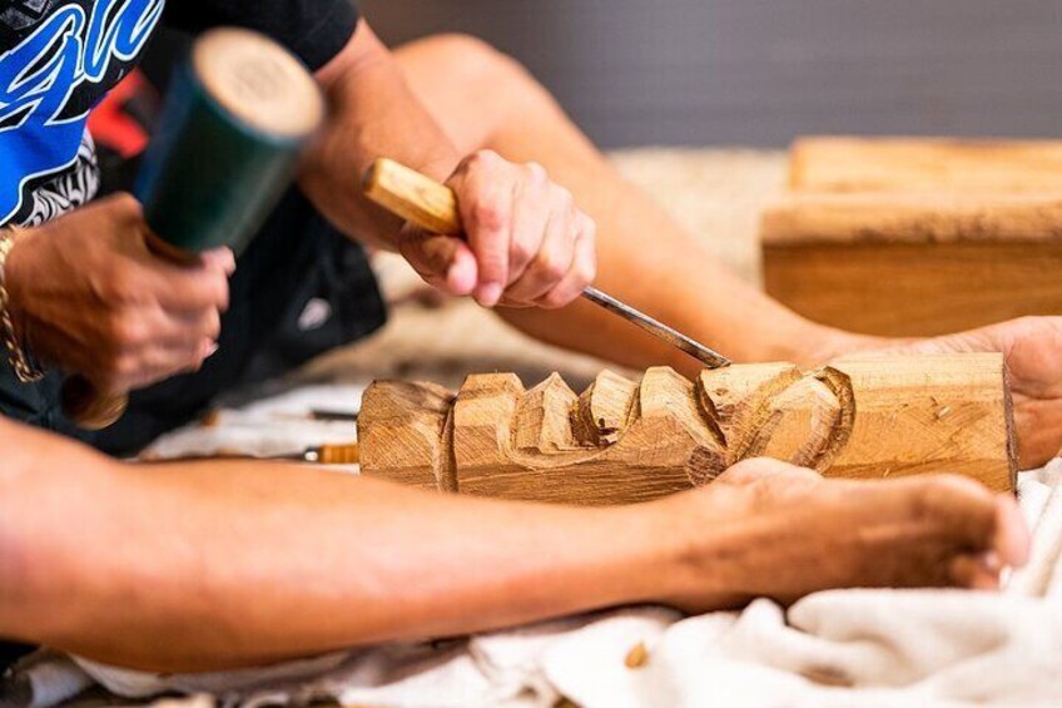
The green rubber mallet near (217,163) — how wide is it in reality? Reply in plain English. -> Roughly 0.3 feet.
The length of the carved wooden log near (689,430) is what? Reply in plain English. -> I'd guess 1.5 feet.
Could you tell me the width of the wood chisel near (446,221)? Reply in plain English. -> Around 0.1 feet, I'd say.
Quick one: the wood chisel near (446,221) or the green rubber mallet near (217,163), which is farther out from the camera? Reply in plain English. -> The wood chisel is deeper.
